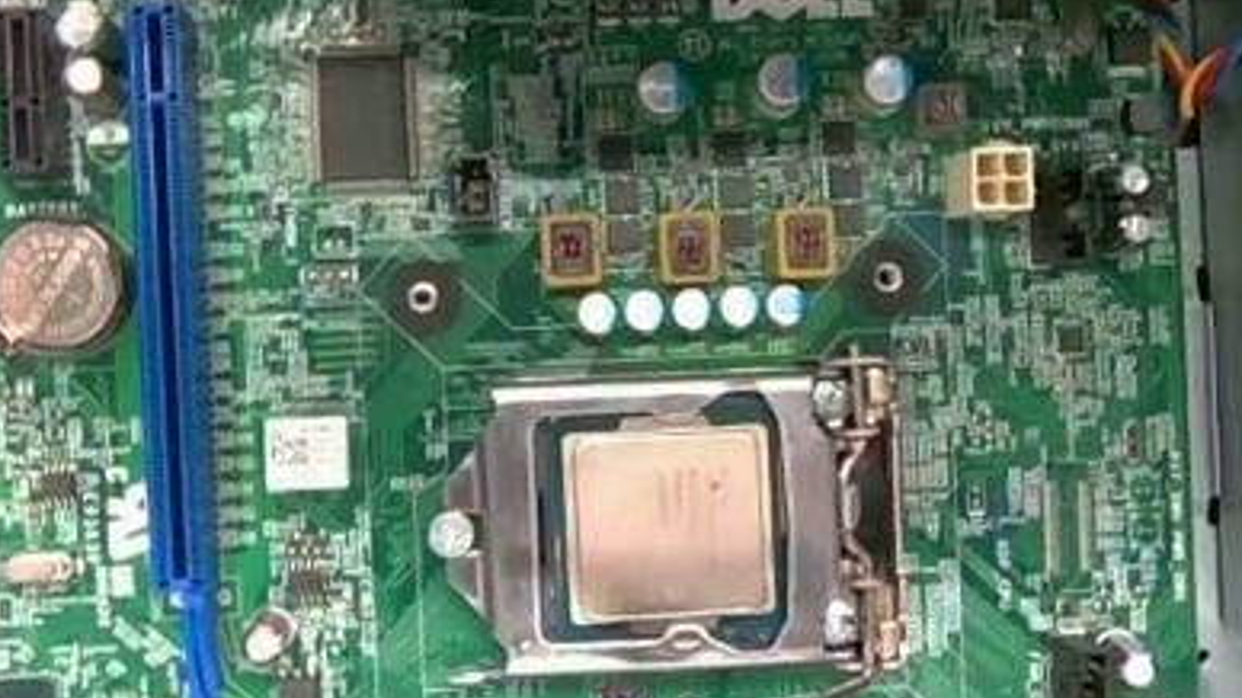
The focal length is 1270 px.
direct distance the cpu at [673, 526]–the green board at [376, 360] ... 2 inches
